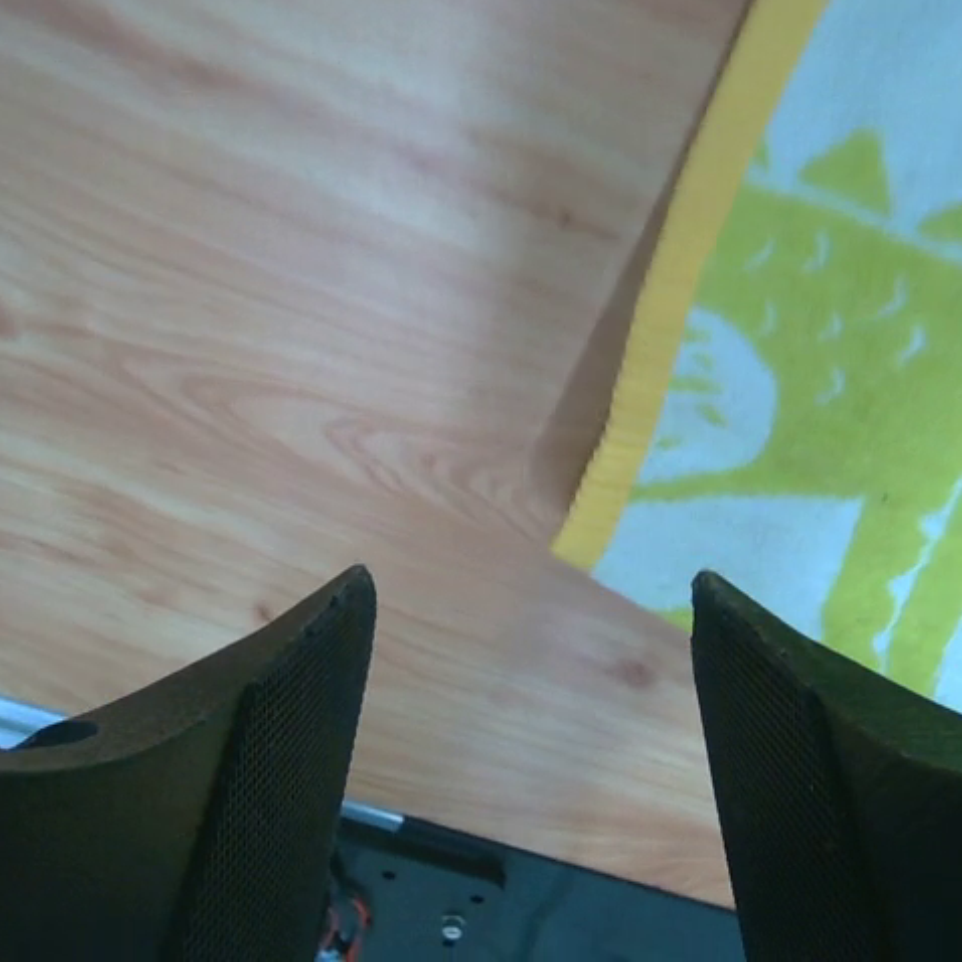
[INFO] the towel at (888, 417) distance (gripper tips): 0.13 metres
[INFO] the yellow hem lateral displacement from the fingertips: right 0.04 metres
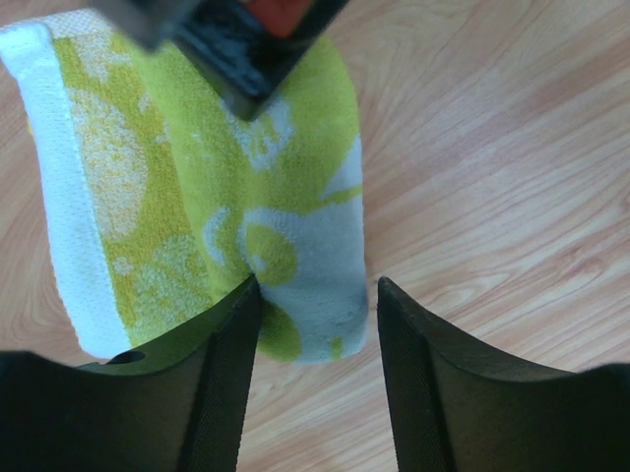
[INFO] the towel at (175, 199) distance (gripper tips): 0.06 metres
